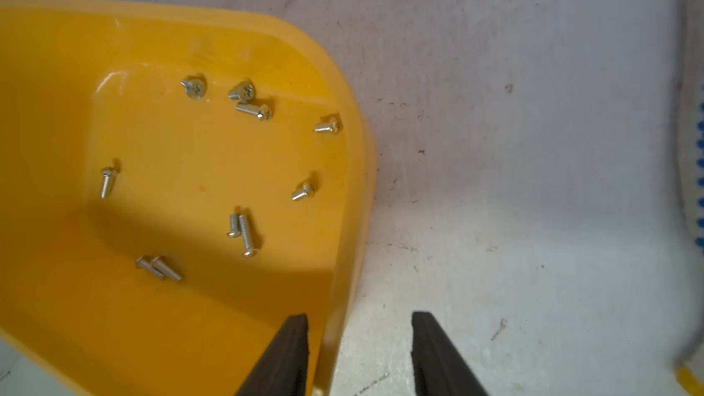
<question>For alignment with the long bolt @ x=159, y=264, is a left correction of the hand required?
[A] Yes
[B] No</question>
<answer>[A] Yes</answer>
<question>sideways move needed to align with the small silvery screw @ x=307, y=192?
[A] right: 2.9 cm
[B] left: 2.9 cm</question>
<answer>[B] left: 2.9 cm</answer>
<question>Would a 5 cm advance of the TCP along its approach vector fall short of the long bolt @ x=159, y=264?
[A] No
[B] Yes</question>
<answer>[B] Yes</answer>
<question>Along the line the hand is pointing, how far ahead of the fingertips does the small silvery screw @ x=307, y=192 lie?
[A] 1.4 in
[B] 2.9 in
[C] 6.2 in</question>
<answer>[B] 2.9 in</answer>
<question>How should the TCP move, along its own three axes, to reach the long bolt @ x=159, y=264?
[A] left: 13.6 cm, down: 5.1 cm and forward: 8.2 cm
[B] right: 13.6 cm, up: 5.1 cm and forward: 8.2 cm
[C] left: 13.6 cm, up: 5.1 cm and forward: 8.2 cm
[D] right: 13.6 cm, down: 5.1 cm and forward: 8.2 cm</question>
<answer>[A] left: 13.6 cm, down: 5.1 cm and forward: 8.2 cm</answer>
